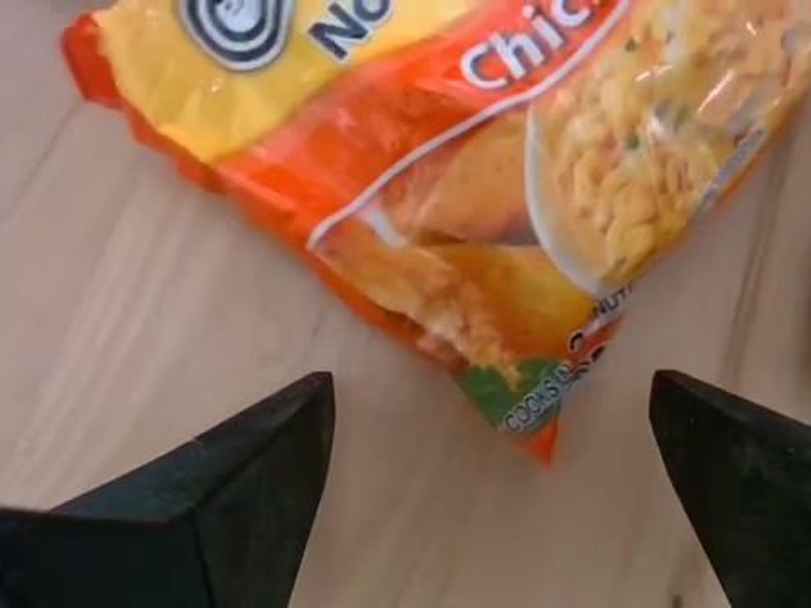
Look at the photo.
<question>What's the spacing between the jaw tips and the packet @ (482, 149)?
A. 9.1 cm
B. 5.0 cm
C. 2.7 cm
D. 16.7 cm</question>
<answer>B</answer>
